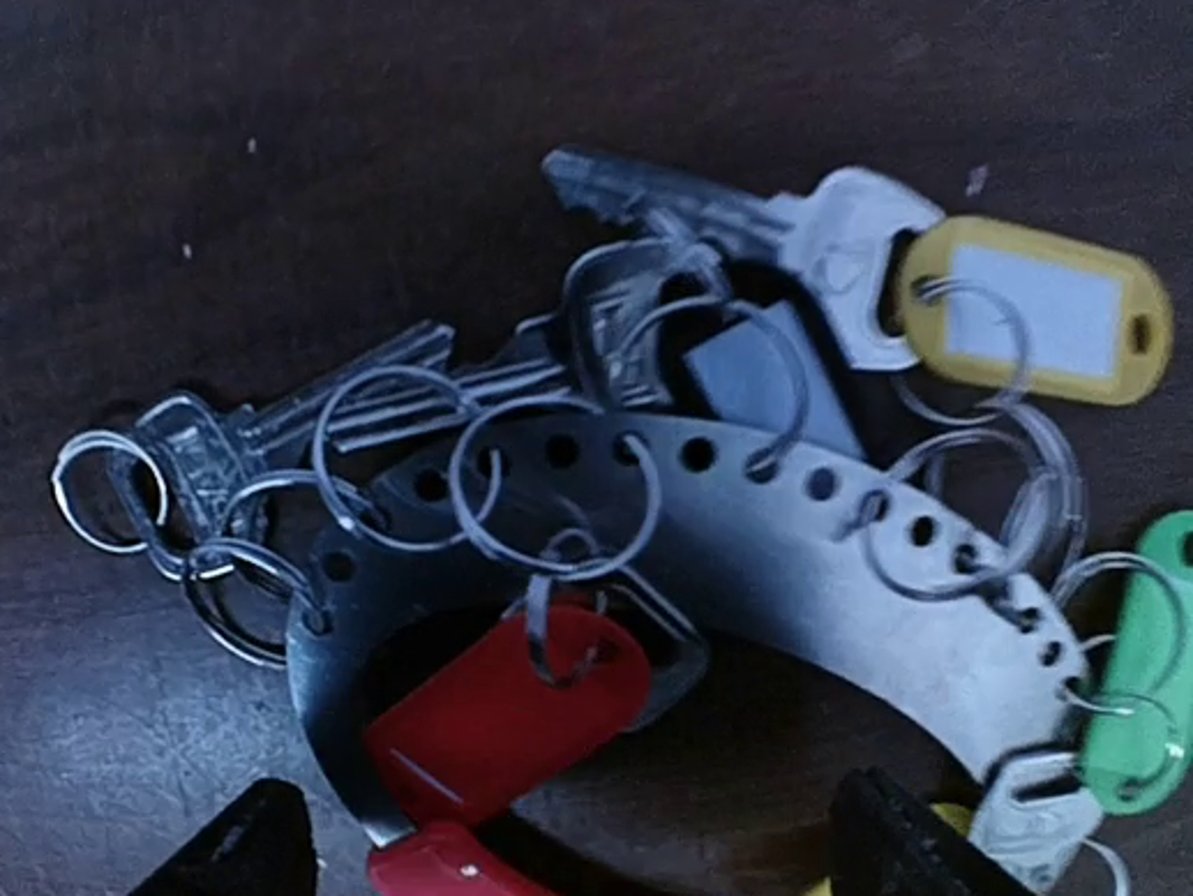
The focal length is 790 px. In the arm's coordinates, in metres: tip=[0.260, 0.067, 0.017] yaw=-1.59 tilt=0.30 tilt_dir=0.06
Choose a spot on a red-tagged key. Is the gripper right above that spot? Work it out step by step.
Red-tagged key: pixel (483, 733)
Spot straight below the gripper: (572, 771)
Error right in the picture ~ -0.011 m
Error up in the picture ~ 0.012 m
Picture right, in the arm's axes = (cos(yaw), sin(yaw)) = (cos(-1.59), sin(-1.59)) = (-0.019, -1.000)
Picture up, in the arm's axes = (-sin(yaw), cos(yaw)) = (1.000, -0.019)
Move = error right * picture right + error up * picture up = -0.011 * (-0.019, -1.000) + 0.012 * (1.000, -0.019) = (0.012, 0.011) m
New position = tip + move = (0.260, 0.067) + (0.012, 0.011) = (0.272, 0.078) m
Distance to move = sqrt(0.012**2 + 0.011**2) = 0.016 m
Lined up (within 0.02 m)? 0.016 < 0.02, so yes
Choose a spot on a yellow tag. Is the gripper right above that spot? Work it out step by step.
Yellow tag: pixel (1092, 305)
Spot straight below the gripper: (572, 771)
Error right in the picture ~ 0.077 m
Error up in the picture ~ 0.067 m
Picture right, in the arm's axes = (cos(yaw), sin(yaw)) = (cos(-1.59), sin(-1.59)) = (-0.019, -1.000)
Picture up, in the arm's axes = (-sin(yaw), cos(yaw)) = (1.000, -0.019)
Move = error right * picture right + error up * picture up = 0.077 * (-0.019, -1.000) + 0.067 * (1.000, -0.019) = (0.066, -0.078) m
New position = tip + move = (0.260, 0.067) + (0.066, -0.078) = (0.326, -0.011) m
Distance to move = sqrt(0.066**2 + (-0.078)**2) = 0.102 m
Lined up (within 0.02 m)? 0.102 >= 0.02, so no
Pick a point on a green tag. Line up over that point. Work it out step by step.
Green tag: pixel (1138, 751)
Spot straight below the gripper: (572, 771)
Error right in the picture ~ 0.090 m
Error up in the picture ~ 0.000 m
Picture right, in the arm's axes = (cos(yaw), sin(yaw)) = (cos(-1.59), sin(-1.59)) = (-0.019, -1.000)
Picture up, in the arm's axes = (-sin(yaw), cos(yaw)) = (1.000, -0.019)
Move = error right * picture right + error up * picture up = 0.090 * (-0.019, -1.000) + 0.000 * (1.000, -0.019) = (-0.002, -0.090) m
New position = tip + move = (0.260, 0.067) + (-0.002, -0.090) = (0.258, -0.023) m
Distance to move = sqrt((-0.002)**2 + (-0.090)**2) = 0.090 m
Already lined up (within 0.02 m)? 0.090 >= 0.02, so no
